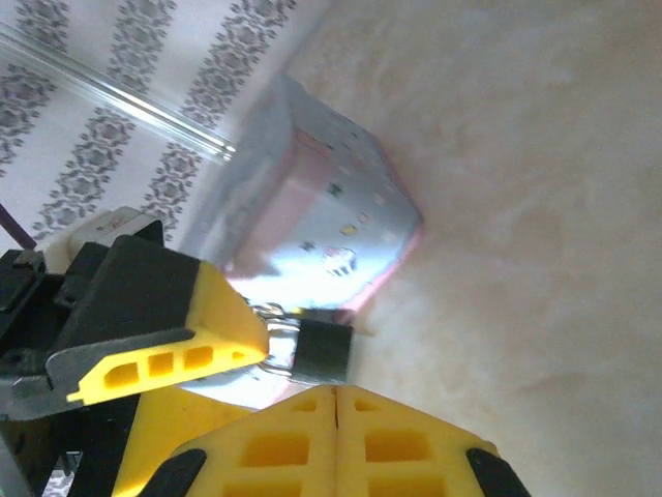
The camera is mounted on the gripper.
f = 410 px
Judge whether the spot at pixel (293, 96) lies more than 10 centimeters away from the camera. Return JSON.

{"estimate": true}

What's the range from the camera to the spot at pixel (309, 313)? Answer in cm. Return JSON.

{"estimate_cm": 21.4}

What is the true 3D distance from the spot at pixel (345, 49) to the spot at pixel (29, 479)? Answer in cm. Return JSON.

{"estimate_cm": 40.3}

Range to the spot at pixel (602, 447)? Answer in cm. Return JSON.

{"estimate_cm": 10.3}

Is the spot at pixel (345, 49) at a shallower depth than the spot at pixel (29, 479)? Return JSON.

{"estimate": false}

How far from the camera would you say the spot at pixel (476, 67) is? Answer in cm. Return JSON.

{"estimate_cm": 20.9}

